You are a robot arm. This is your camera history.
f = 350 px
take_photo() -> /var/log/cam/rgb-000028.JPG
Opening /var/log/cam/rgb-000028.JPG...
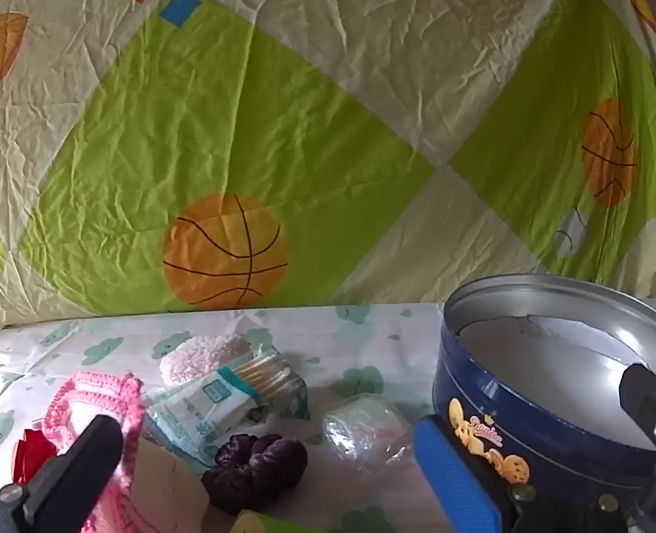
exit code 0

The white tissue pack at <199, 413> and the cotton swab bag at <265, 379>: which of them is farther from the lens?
The cotton swab bag
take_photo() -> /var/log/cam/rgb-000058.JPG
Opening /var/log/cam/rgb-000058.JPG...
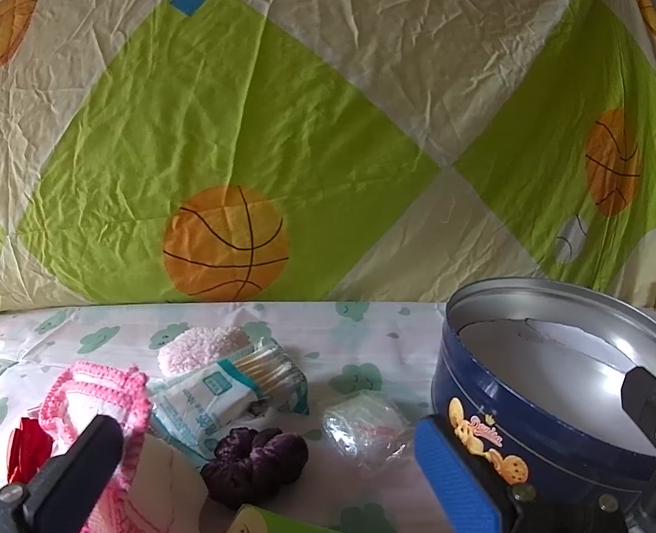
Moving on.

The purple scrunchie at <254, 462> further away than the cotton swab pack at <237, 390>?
Nope
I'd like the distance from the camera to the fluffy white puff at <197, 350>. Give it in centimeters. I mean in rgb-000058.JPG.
26.4cm
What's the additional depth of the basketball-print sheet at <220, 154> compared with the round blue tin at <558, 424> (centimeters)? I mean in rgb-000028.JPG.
20.8cm
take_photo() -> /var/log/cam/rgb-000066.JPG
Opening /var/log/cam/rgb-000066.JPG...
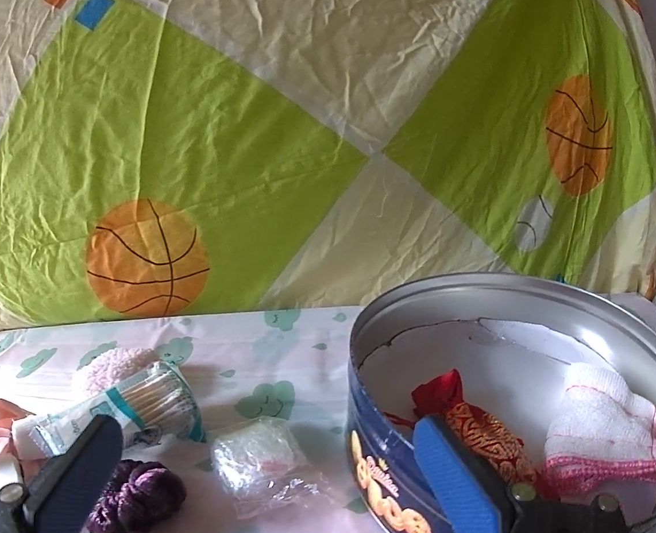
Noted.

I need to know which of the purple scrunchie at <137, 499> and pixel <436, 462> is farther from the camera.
The purple scrunchie at <137, 499>
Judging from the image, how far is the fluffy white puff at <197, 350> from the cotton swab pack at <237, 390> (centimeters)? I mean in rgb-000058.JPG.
7.4cm
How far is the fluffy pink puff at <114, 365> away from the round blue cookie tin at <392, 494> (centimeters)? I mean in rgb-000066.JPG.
22.9cm
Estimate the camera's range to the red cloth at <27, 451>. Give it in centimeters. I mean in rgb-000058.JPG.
12.0cm
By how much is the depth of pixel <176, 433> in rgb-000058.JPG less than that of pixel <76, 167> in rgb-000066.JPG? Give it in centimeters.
10.7cm
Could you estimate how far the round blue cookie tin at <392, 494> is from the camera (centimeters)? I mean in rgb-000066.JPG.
13.8cm
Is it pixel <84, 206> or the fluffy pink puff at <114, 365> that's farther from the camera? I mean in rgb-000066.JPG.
Pixel <84, 206>
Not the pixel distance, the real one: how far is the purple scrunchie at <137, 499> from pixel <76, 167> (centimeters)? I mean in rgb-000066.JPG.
32.1cm
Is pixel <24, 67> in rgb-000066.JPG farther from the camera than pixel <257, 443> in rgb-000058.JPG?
Yep
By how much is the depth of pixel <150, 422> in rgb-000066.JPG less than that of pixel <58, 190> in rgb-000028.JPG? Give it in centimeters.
15.0cm
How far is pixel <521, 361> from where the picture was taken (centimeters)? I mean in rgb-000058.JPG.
30.0cm
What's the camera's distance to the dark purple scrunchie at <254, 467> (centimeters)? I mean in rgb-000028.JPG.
16.4cm
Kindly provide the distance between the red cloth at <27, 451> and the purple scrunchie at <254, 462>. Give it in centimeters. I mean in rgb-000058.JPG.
13.4cm
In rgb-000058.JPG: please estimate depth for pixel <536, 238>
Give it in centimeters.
41.6cm
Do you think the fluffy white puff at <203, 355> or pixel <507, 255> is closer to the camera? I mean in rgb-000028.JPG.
The fluffy white puff at <203, 355>
